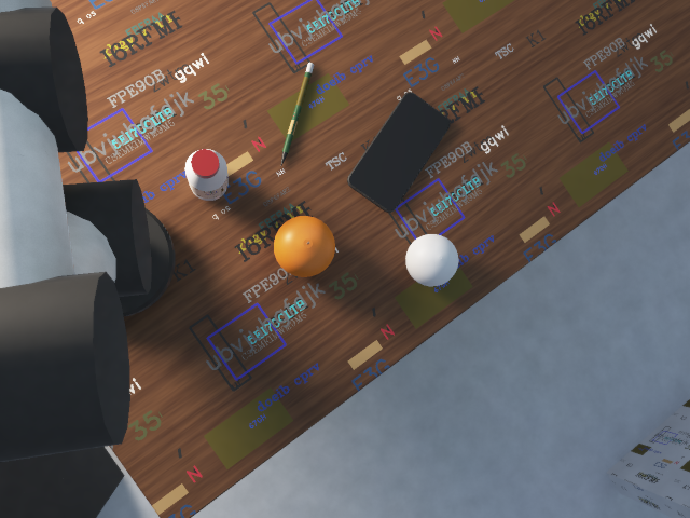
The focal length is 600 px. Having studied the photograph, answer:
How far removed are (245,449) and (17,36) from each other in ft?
1.689

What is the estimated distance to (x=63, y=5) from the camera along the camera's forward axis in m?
0.743

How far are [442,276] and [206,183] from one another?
0.303 metres

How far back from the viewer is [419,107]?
80.8cm

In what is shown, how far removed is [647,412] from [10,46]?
6.218ft

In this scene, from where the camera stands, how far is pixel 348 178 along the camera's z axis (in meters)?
0.782

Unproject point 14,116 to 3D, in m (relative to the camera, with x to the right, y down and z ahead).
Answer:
(-0.222, -0.096, 0.404)

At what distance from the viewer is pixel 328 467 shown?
5.306 feet

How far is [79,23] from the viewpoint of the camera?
74.5cm

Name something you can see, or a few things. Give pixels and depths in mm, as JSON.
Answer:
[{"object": "ball", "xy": [431, 260], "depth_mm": 733}, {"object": "bottle", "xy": [207, 174], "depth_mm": 656}, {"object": "phone", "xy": [399, 152], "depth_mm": 797}, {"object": "pen", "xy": [297, 111], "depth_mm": 777}]

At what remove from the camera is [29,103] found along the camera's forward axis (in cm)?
41.6

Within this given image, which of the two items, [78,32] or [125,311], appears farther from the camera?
[78,32]

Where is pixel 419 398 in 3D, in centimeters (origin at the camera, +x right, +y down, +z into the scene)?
(20.9, 39.0, 167.9)

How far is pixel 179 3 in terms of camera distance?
77.0 centimetres

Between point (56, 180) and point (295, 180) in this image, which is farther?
point (295, 180)

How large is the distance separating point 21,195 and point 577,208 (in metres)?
0.709

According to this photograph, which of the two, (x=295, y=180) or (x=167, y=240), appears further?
(x=295, y=180)

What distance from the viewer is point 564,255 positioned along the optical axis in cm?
179.7
